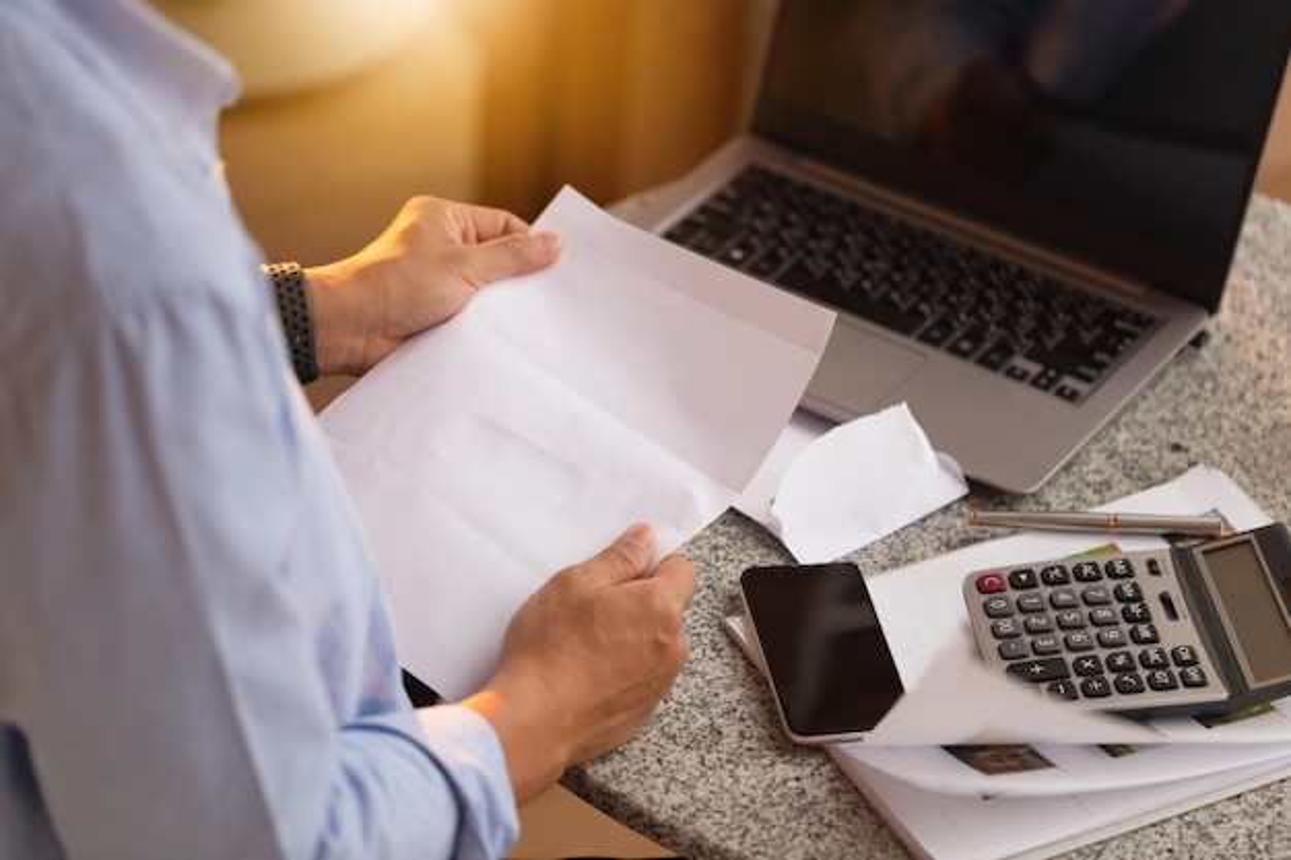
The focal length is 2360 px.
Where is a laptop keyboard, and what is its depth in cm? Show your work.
Position in the image: (912, 283)
Endpoints: (698, 209), (1122, 353)
Apparent size = √((1122 - 698)² + (353 - 209)²) = 448 px
True size ≈ 27.3 cm
Distance from the camera = focal length × true size / apparent size = 2360 × 27.3 / 448 = 143.8 cm
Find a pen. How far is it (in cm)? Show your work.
Position in the image: (1104, 522)
Endpoints: (968, 518), (1226, 526)
Apparent size = √((1226 - 968)² + (526 - 518)²) = 258 px
True size ≈ 13.7 cm
Distance from the camera = focal length × true size / apparent size = 2360 × 13.7 / 258 = 125.3 cm
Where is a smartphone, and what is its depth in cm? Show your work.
Position in the image: (821, 650)
Endpoints: (784, 566), (861, 739)
Apparent size = √((861 - 784)² + (739 - 566)²) = 189 px
True size ≈ 9.4 cm
Distance from the camera = focal length × true size / apparent size = 2360 × 9.4 / 189 = 117.4 cm
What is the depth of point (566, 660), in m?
1.143
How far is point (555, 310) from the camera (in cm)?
129.5
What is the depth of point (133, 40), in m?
0.927
